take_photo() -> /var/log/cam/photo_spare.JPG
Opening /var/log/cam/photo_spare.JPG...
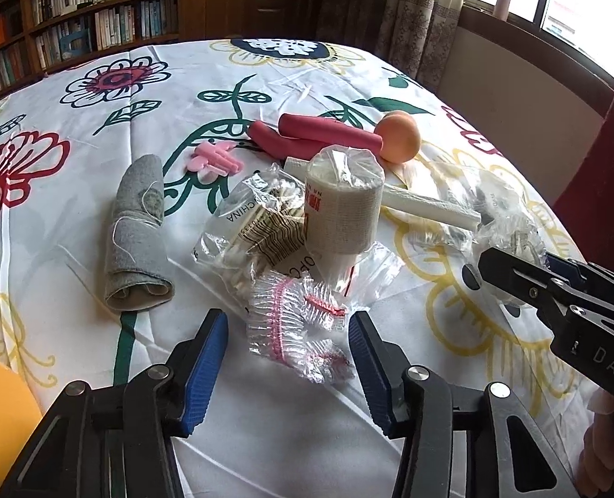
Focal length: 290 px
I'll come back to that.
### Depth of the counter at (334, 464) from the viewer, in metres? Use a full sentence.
The counter at (334, 464) appears at a camera distance of 0.095 m.

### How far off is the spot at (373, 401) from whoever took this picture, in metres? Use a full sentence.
The estimated depth of the spot at (373, 401) from the camera is 0.082 m.

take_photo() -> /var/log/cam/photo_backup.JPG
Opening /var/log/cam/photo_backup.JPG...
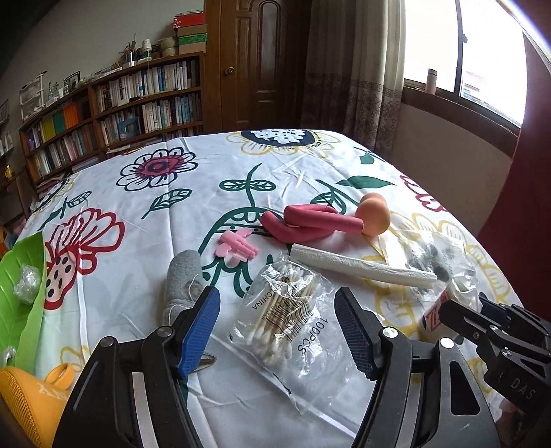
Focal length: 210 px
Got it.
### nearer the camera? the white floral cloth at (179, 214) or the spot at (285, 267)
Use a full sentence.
Weighing the white floral cloth at (179, 214) against the spot at (285, 267) for camera distance, the nearer is the spot at (285, 267).

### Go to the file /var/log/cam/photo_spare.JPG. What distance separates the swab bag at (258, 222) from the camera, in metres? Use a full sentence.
The camera is separated from the swab bag at (258, 222) by 0.142 m.

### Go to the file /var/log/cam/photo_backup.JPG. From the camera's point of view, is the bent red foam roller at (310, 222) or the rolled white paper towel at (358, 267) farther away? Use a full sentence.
Of the two, the rolled white paper towel at (358, 267) and the bent red foam roller at (310, 222), the farther is the bent red foam roller.

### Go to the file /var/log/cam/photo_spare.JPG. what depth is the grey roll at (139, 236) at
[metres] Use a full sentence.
From the lens, the grey roll at (139, 236) is about 0.117 m away.

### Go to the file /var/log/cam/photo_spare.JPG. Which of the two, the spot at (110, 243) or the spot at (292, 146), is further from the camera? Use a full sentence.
Of the spot at (110, 243) and the spot at (292, 146), the one farther from the camera is the spot at (292, 146).

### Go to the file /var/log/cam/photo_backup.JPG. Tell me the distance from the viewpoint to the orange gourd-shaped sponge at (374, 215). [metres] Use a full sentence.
From the lens, the orange gourd-shaped sponge at (374, 215) is about 0.193 m away.

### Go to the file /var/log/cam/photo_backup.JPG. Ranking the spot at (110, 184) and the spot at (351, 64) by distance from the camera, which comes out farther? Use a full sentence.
Of the spot at (110, 184) and the spot at (351, 64), the camera is farther from the spot at (351, 64).

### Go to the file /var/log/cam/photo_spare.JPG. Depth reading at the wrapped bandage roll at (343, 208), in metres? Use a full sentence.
The wrapped bandage roll at (343, 208) appears at a camera distance of 0.124 m.

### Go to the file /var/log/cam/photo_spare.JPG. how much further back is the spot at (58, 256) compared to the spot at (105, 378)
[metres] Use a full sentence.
The spot at (58, 256) is more remote from the camera than the spot at (105, 378) by 0.026 m.

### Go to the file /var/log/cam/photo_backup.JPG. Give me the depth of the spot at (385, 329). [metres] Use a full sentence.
Along the camera's viewing axis, the spot at (385, 329) is 0.074 m out.

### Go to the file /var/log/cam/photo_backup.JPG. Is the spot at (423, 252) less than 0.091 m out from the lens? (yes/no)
No

